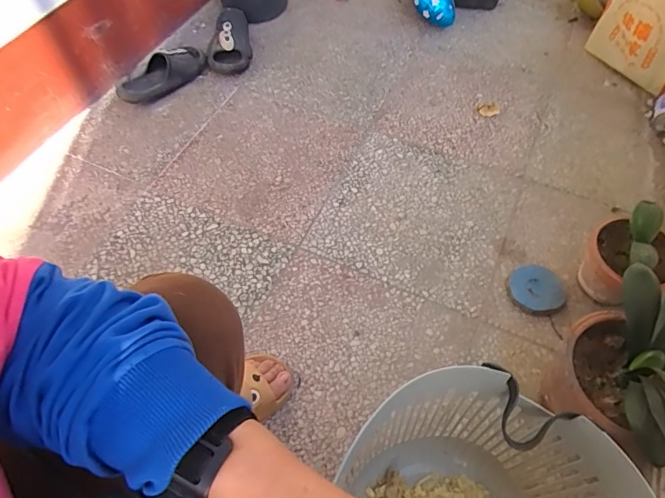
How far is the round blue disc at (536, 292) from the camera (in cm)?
89.5
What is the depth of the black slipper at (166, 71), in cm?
122.7
